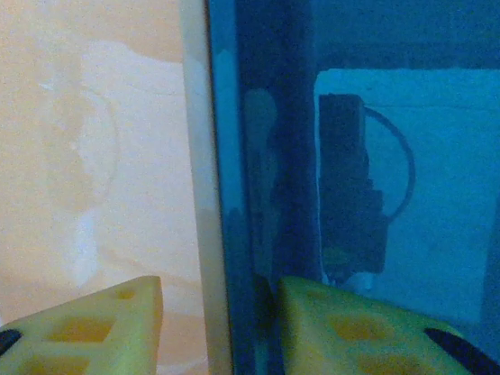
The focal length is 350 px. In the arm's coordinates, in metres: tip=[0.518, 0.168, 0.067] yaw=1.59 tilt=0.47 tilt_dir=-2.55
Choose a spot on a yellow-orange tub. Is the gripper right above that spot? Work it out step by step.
Yellow-orange tub: pixel (59, 122)
Going straight down, the gripper lands at: (218, 293)
Offset right in the image ≈ -0.084 m
Offset up in the image ≈ 0.049 m
Image right, in the arm's axes = (cos(yaw), sin(yaw)) = (cos(1.59), sin(1.59)) = (-0.019, 1.000)
Image up, in the arm's axes = (-sin(yaw), cos(yaw)) = (-1.000, -0.019)
Move = offset right × image right + offset up × image up = -0.084 × (-0.019, 1.000) + 0.049 × (-1.000, -0.019) = (-0.047, -0.085) m
Target = tip + move = (0.518, 0.168) + (-0.047, -0.085) = (0.471, 0.083) m
Length of the move = √((-0.047)² + (-0.085)²) = 0.097 m
Lined up (within 0.02 m)? 0.097 ≥ 0.02, so no
